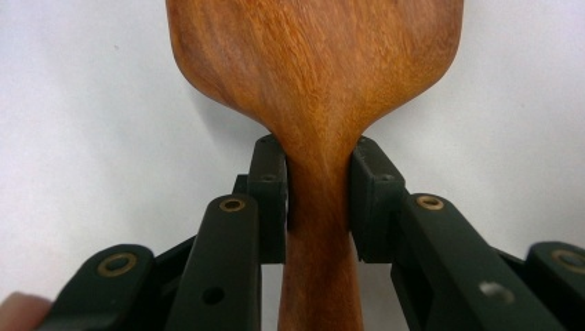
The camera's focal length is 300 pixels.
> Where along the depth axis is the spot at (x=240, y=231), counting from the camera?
2.5 inches
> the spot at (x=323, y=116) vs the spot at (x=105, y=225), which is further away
the spot at (x=105, y=225)
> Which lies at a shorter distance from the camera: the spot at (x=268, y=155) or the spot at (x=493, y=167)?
the spot at (x=268, y=155)
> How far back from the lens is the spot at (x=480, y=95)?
4.4 inches
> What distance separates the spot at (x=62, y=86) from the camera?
4.7 inches
